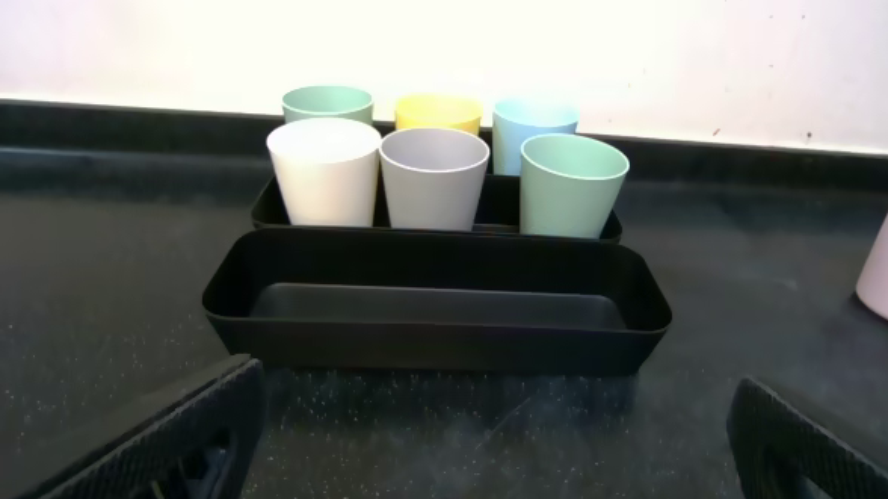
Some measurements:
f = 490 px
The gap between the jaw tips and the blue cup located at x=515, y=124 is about 33.4 centimetres.
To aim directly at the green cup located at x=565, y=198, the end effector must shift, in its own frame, down.
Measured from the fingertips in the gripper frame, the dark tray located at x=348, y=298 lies 9.8 centimetres to the left, 10.7 centimetres down and 20.5 centimetres forward.
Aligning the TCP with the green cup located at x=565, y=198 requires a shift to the right.
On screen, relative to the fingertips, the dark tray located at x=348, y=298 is higher.
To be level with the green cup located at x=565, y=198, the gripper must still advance 24.1 centimetres.
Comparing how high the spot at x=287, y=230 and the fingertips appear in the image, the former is higher.
